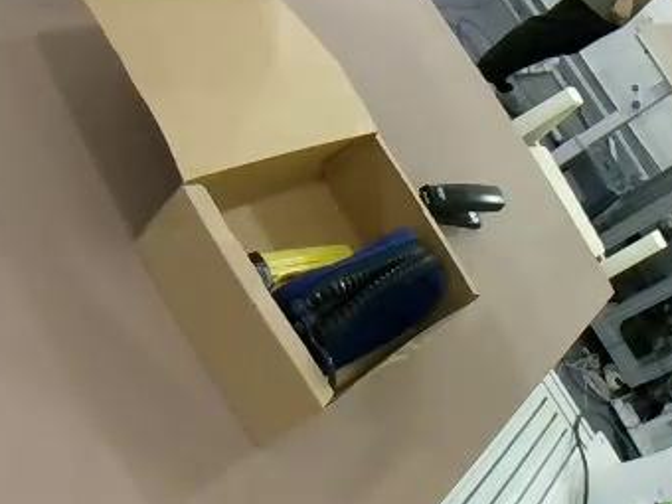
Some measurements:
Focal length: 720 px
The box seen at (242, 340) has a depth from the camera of 0.492m.
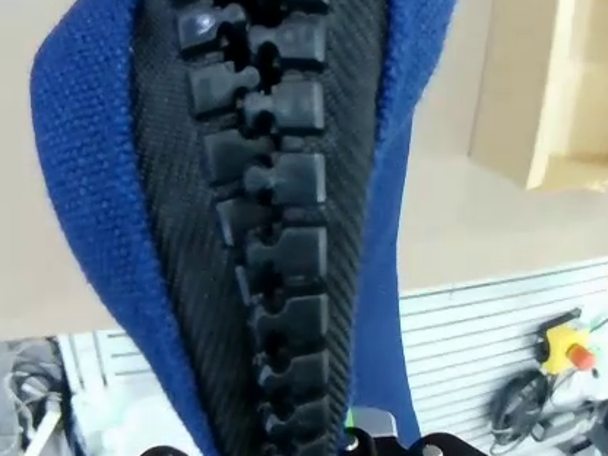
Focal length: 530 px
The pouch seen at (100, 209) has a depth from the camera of 0.062m.
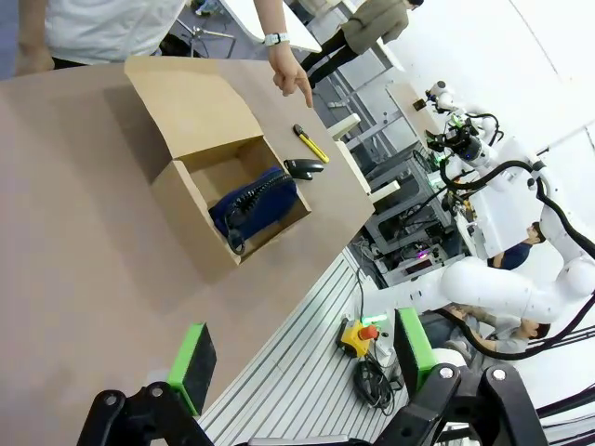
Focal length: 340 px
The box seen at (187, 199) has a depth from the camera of 0.465m.
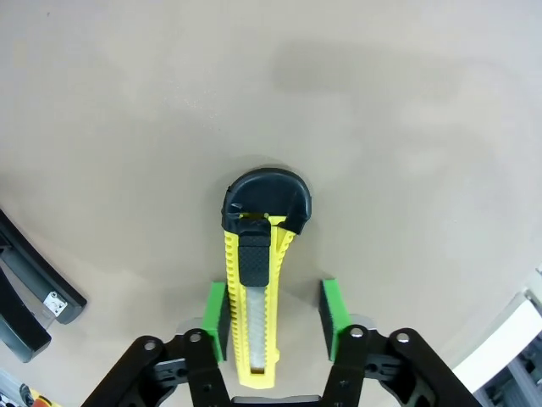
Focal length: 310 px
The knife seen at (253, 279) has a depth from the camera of 0.136m.
